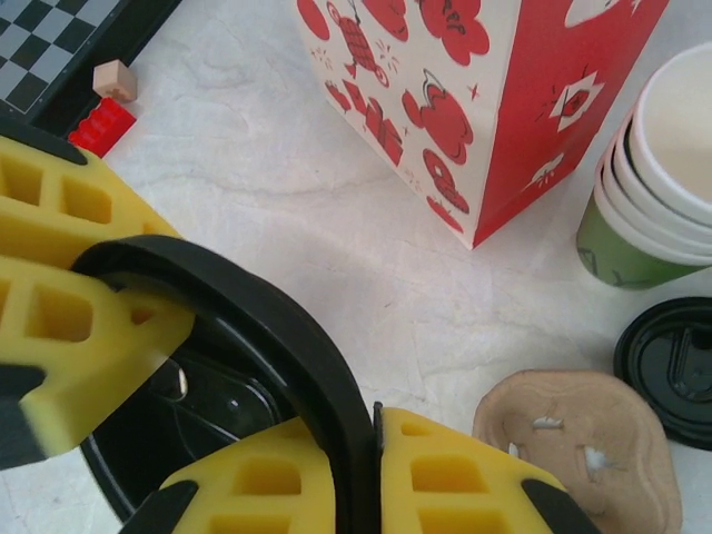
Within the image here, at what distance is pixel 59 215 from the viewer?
0.088m

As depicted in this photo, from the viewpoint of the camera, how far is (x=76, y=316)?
8.3 centimetres

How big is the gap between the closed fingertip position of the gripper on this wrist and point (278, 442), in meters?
0.023

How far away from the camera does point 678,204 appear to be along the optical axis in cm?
18.1

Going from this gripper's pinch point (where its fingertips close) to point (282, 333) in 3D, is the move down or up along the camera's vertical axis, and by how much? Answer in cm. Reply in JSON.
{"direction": "up", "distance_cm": 2.5}

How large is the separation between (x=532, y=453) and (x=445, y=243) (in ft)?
0.534

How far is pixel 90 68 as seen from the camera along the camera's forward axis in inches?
18.29

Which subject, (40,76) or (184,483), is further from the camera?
(40,76)

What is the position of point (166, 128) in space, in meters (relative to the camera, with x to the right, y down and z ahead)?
(-0.193, -0.147, 0.455)

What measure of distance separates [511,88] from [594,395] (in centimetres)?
19.4

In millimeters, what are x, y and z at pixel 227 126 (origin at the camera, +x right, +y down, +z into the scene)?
(-124, -143, 437)

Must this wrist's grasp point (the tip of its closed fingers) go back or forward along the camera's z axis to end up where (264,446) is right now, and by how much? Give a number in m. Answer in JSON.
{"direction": "back", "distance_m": 0.019}

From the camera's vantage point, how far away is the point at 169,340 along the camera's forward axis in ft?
0.311

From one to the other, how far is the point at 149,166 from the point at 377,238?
0.254 metres

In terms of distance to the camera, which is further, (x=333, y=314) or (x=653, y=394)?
(x=333, y=314)

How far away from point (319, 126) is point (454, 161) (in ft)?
0.633

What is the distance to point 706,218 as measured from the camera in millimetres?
176

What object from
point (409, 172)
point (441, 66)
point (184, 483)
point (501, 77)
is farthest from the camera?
point (409, 172)

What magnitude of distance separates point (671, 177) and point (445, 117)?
0.346 ft

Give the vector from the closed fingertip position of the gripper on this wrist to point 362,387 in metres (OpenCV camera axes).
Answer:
(0.007, 0.055, 0.239)

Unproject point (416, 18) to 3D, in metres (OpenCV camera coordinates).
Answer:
(0.029, -0.108, 0.188)

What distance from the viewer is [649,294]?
30.7 cm

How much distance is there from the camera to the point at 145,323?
0.290 ft

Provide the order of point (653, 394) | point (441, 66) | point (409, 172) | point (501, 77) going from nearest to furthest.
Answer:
1. point (501, 77)
2. point (441, 66)
3. point (653, 394)
4. point (409, 172)

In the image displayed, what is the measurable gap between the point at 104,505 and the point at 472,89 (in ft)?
1.309

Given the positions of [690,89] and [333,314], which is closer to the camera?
[690,89]

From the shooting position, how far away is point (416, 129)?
0.280m
